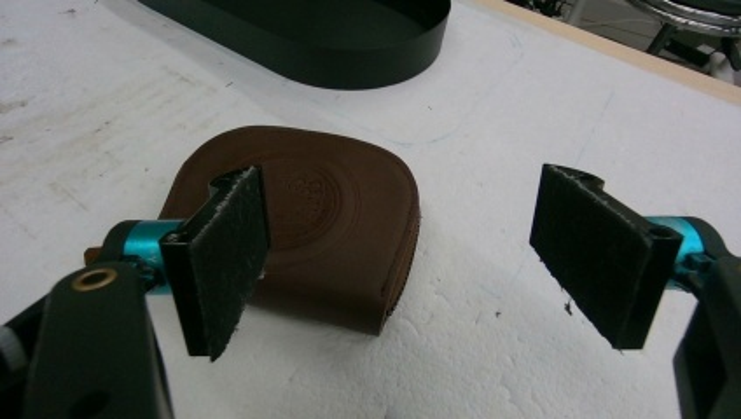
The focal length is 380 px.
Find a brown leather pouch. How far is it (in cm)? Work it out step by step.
Pixel: (341, 187)
Endpoints: (268, 309), (312, 132)
Size in pixels = √((312 − 268)² + (309 − 132)²) = 182 px
Real size ≈ 8.4 cm
Distance = focal length × real size ÷ size in pixels = 380 × 8.4 ÷ 182 = 17.5 cm
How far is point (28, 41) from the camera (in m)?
0.26
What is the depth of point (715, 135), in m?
0.25
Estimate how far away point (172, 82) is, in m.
0.24
